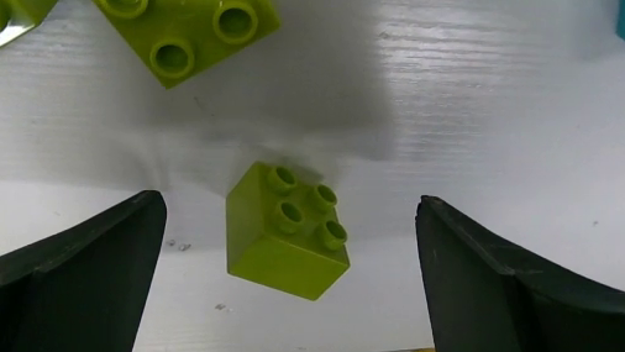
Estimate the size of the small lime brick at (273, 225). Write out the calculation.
Actual size ≈ 3.9 cm
Opposite edges: (227, 211), (344, 248)
Size in pixels = √((344 - 227)² + (248 - 211)²) = 123 px
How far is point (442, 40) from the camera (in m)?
0.137
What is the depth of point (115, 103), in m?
0.134
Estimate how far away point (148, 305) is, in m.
0.191
